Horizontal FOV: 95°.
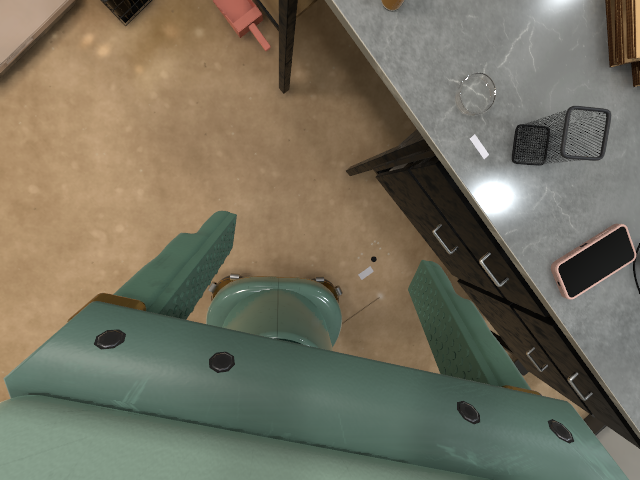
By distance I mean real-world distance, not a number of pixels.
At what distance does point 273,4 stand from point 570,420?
945 mm

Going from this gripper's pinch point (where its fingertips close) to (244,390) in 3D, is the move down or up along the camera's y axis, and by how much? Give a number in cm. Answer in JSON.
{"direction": "down", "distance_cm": 2.0}

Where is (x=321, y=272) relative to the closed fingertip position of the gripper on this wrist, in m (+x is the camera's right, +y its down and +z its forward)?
(0.003, 0.133, 1.111)

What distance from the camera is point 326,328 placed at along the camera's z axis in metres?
0.932

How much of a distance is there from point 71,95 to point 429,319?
1.418 metres

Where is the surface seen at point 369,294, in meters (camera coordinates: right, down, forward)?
(0.221, 0.243, 1.309)

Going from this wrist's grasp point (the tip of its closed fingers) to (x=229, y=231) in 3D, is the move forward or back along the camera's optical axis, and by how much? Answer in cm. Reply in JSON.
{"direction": "back", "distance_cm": 1.9}

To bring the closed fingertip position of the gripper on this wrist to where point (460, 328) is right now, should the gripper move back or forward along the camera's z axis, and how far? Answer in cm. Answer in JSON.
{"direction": "back", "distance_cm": 4.6}

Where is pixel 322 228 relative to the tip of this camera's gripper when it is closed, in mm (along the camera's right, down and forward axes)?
(7, -55, 1085)

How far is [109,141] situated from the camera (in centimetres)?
108.2

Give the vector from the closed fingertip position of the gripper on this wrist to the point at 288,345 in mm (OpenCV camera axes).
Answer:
(-10, 16, -89)

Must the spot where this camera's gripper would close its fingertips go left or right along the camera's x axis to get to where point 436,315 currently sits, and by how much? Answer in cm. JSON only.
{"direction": "right", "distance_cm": 4.5}

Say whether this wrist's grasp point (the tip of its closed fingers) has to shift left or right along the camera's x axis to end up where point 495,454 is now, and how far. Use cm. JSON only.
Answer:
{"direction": "right", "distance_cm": 2.8}

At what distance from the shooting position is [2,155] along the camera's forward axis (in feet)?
3.419

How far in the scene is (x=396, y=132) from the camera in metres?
1.222

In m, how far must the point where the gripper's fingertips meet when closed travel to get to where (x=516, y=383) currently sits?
0.092

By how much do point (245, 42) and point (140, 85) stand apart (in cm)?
41.5

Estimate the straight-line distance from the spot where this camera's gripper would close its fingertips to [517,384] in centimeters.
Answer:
9.3

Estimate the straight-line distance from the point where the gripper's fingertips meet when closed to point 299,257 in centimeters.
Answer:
109.5

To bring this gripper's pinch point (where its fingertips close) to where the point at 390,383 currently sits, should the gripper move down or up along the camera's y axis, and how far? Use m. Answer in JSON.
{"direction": "down", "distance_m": 0.023}
